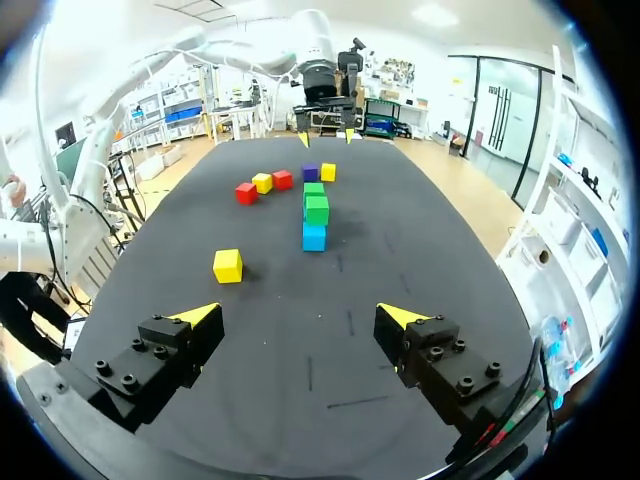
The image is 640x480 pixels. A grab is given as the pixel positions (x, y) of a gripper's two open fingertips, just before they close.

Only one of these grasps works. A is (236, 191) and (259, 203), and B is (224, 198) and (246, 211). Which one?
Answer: A

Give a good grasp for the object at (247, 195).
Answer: [[232, 199], [262, 195]]

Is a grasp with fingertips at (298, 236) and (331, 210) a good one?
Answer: Yes

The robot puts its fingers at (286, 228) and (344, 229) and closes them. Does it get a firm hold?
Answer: Yes

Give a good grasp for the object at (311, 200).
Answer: [[295, 224], [335, 224]]

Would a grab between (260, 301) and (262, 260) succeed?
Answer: No

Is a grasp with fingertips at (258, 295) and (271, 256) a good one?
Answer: No

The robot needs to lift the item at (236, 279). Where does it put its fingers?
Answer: [[212, 271], [250, 270]]

